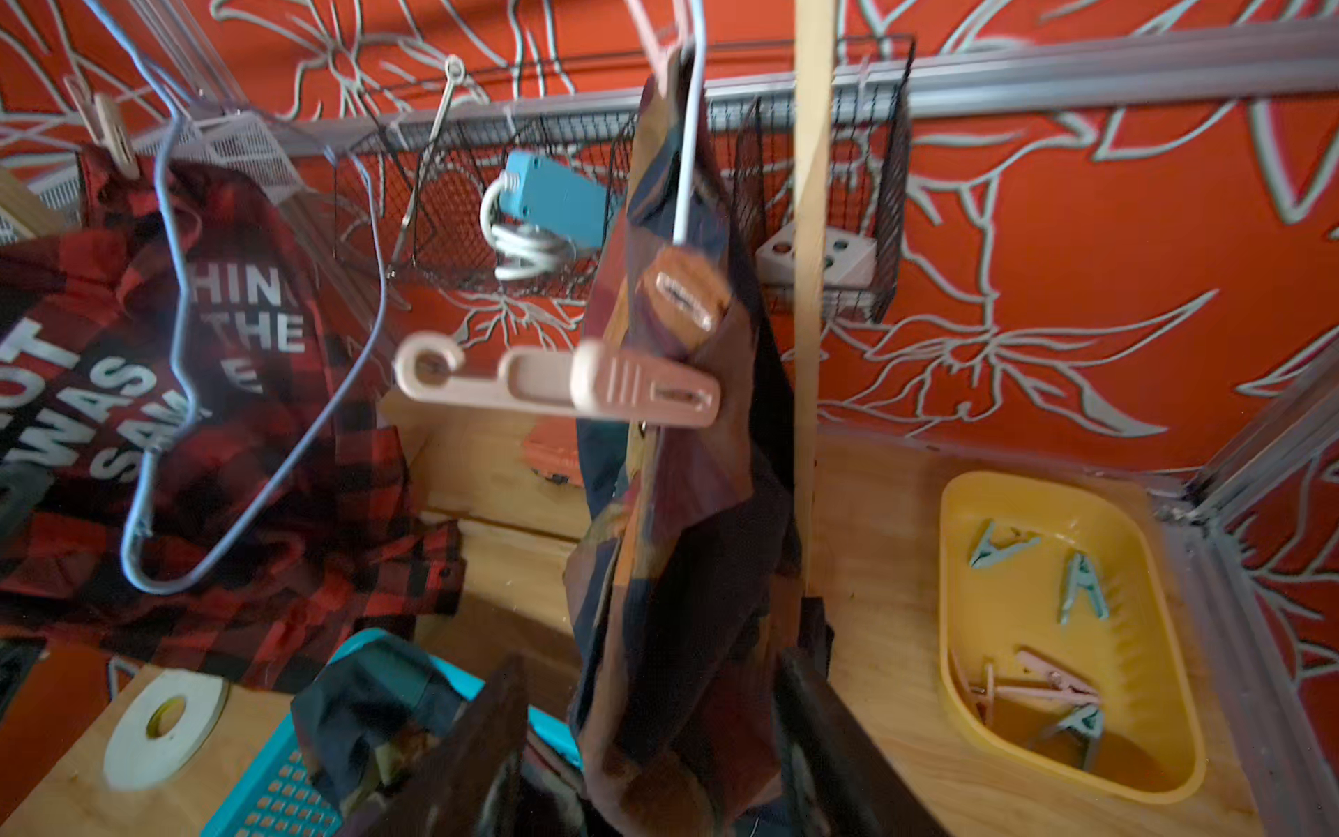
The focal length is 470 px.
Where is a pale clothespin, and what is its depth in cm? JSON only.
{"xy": [653, 399], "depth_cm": 10.4}
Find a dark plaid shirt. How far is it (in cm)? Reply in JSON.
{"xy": [332, 562], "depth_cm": 51.3}
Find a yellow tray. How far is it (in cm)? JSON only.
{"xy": [997, 602], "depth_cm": 46.6}
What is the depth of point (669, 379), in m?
0.109
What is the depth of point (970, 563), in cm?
49.1
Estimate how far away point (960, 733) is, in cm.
41.1
